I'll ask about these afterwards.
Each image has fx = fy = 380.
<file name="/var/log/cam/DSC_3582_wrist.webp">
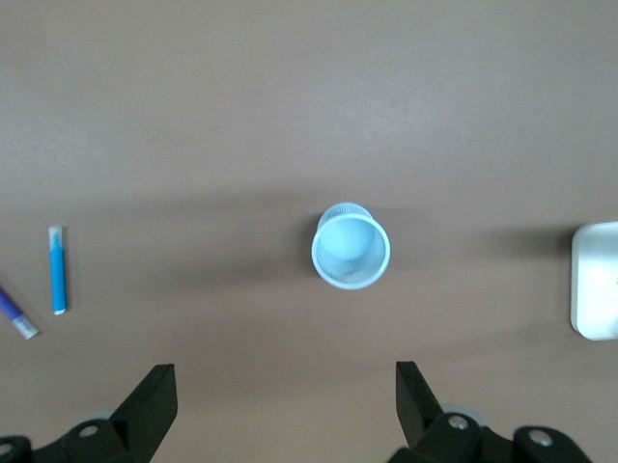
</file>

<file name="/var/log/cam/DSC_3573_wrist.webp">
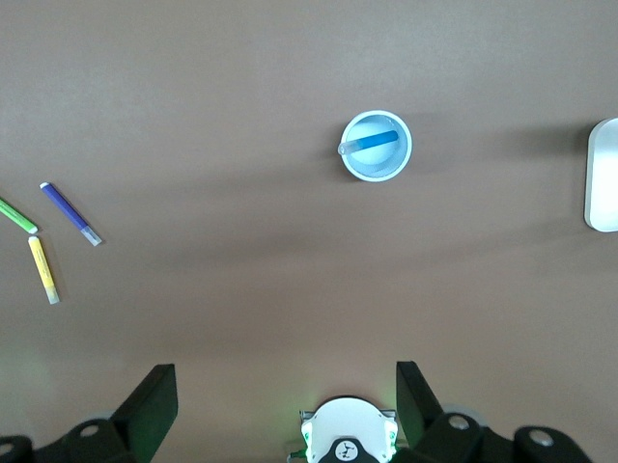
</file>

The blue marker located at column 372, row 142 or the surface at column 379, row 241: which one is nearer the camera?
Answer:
blue marker located at column 372, row 142
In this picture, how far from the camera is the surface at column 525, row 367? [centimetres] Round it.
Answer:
67
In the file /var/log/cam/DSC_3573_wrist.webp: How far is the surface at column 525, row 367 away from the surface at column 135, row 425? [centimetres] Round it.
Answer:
73
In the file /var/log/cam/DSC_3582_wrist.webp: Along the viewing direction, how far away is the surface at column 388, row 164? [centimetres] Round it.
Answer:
50
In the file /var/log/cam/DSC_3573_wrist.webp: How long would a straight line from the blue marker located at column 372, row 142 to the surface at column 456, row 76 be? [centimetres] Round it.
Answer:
15
